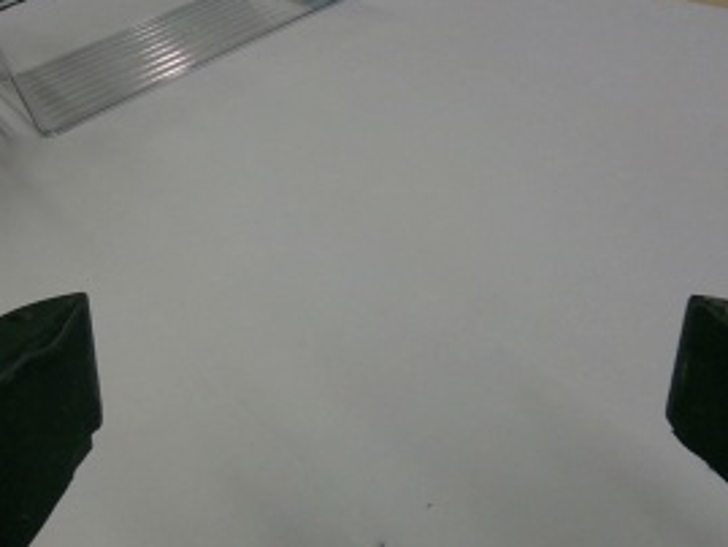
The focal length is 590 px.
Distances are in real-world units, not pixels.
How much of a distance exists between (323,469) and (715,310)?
0.124 m

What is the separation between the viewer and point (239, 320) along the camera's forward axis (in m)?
0.220

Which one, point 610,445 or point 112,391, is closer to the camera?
point 610,445

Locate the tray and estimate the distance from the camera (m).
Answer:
[123,33], 0.409 m

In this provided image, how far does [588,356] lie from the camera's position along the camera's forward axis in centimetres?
20.0

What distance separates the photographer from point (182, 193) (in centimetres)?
27.7

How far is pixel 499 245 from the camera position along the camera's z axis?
24.0cm

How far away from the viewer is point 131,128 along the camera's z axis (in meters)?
0.322

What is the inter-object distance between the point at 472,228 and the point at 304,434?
0.370ft

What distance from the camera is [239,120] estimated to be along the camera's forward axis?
0.320m

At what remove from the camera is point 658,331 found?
0.675 ft

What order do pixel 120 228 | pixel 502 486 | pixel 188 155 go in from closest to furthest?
pixel 502 486 < pixel 120 228 < pixel 188 155

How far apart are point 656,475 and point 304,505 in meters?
0.101

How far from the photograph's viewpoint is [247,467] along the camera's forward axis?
179 millimetres

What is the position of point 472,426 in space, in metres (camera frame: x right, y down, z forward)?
(0.033, 0.048, 0.185)

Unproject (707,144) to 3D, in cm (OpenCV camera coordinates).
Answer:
(15.6, -5.8, 27.6)

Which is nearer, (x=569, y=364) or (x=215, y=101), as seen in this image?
(x=569, y=364)

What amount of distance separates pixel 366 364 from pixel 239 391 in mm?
44
